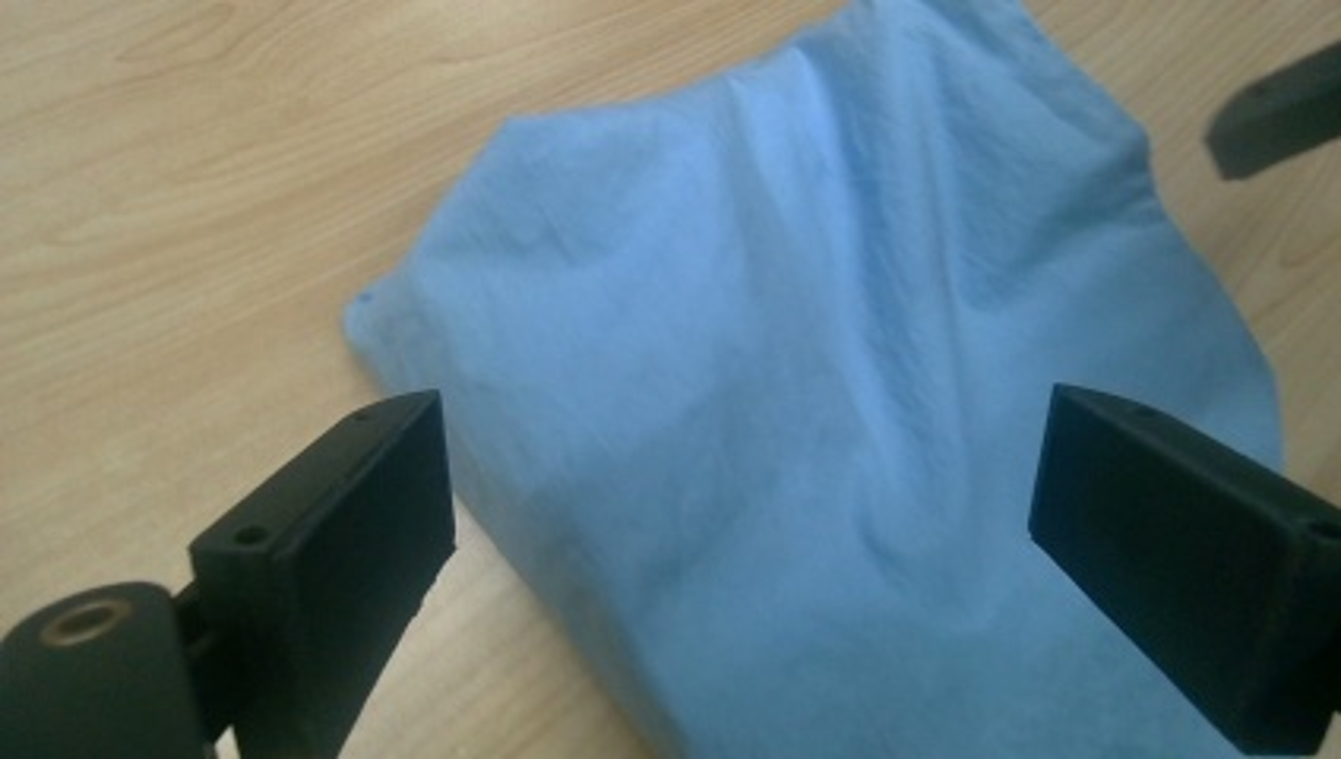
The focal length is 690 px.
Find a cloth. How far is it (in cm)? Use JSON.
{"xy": [823, 393], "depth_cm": 17.2}
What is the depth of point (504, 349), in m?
0.152
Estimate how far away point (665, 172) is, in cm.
16.3
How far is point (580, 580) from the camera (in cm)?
15.1
